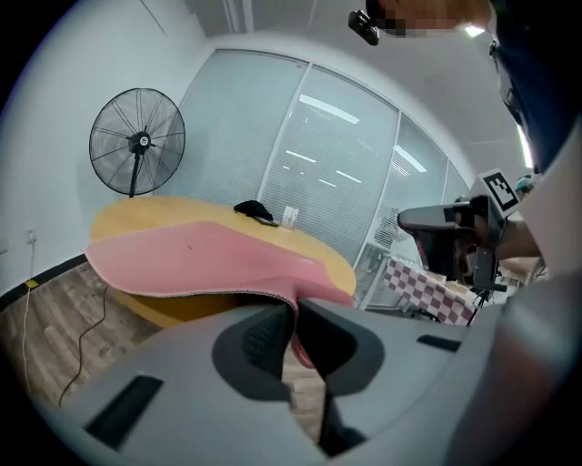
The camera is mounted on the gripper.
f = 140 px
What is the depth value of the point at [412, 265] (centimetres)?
approximately 107.3 cm
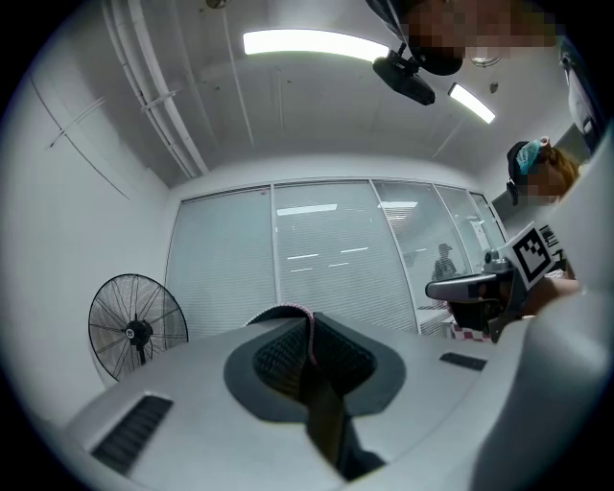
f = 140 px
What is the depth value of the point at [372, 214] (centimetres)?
approximately 122.1 cm
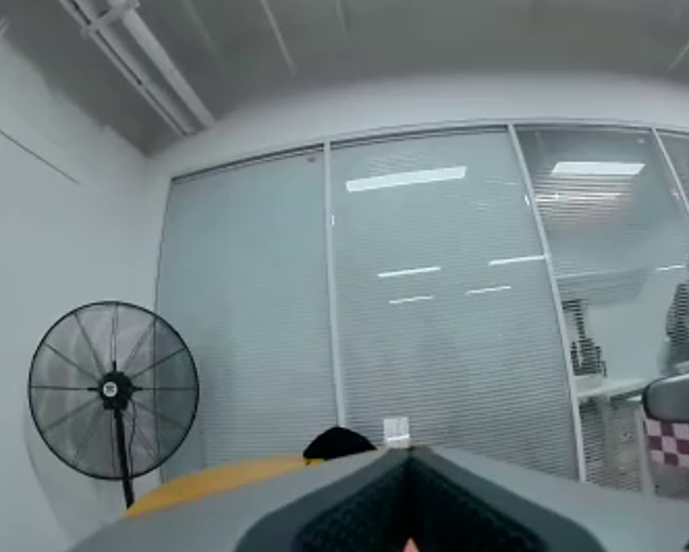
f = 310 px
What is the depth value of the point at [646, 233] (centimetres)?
approximately 118.4 cm
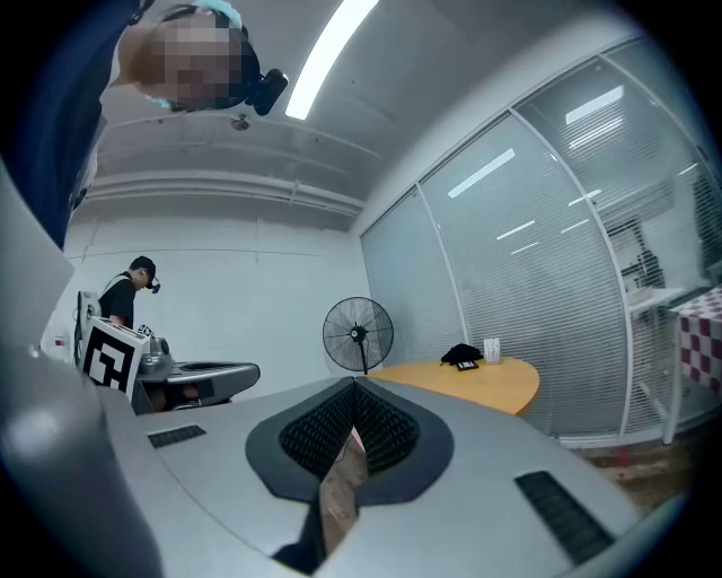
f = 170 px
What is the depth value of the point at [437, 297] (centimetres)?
approximately 132.9 cm
